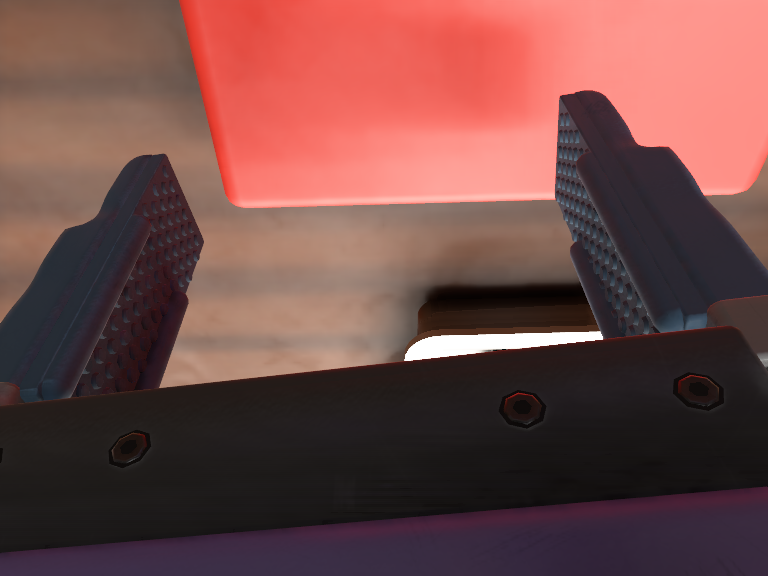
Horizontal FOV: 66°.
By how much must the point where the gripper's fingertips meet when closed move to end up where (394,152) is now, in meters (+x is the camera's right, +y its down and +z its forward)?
(0.008, -0.013, 0.035)

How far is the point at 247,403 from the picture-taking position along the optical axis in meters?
0.07

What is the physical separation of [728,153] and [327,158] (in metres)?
0.13

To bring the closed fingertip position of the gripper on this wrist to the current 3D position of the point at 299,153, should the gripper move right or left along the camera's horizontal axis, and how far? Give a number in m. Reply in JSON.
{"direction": "left", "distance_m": 0.022}

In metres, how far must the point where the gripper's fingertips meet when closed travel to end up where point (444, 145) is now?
0.04

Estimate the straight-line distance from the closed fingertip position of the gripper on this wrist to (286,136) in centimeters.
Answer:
4.3

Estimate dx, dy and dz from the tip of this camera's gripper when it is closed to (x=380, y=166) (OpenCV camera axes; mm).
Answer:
(3, -10, 38)

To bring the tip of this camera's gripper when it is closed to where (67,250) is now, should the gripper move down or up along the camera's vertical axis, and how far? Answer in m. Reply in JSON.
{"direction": "down", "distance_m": 0.022}

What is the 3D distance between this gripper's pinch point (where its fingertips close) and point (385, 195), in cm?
4.6

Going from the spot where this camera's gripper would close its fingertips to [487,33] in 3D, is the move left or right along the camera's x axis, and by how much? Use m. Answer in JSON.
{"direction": "right", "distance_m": 0.033}

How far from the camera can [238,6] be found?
156 millimetres

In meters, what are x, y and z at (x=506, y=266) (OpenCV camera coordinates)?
(0.060, -0.010, 0.288)

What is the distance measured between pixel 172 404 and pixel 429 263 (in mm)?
223

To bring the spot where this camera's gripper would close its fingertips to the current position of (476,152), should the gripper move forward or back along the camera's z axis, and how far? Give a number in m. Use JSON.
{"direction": "forward", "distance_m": 0.035}

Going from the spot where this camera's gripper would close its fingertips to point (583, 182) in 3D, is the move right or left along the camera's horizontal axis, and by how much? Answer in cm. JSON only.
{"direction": "right", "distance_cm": 4.3}

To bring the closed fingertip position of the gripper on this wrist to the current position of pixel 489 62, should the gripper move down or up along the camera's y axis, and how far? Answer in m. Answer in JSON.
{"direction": "up", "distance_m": 0.035}

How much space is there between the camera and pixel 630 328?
0.342 ft

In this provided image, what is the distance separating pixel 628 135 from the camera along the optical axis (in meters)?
0.12

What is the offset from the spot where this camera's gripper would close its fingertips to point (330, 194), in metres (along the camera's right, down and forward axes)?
(-0.013, -0.002, 0.045)

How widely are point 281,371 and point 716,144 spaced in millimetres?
242
